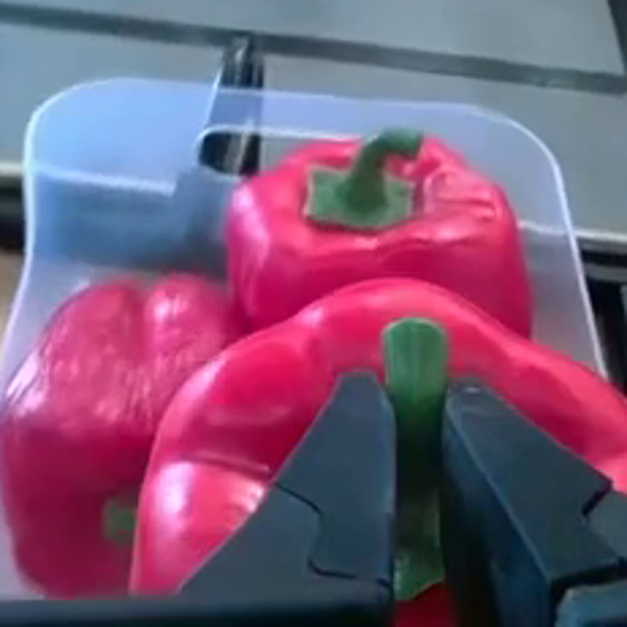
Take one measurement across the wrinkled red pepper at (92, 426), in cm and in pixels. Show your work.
Real size ≈ 7.3 cm
Endpoints: (28, 572), (156, 282)
Apparent size = √((156 − 28)² + (572 − 282)²) = 317 px
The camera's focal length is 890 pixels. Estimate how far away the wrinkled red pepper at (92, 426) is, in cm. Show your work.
Distance from the camera = focal length × real size / apparent size = 890 × 7.3 / 317 = 20.5 cm
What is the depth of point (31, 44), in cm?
174.4
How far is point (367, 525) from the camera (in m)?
0.068
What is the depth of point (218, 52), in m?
1.780
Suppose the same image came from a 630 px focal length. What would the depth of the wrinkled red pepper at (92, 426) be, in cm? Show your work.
Distance from the camera = focal length × real size / apparent size = 630 × 7.3 / 317 = 14.5 cm
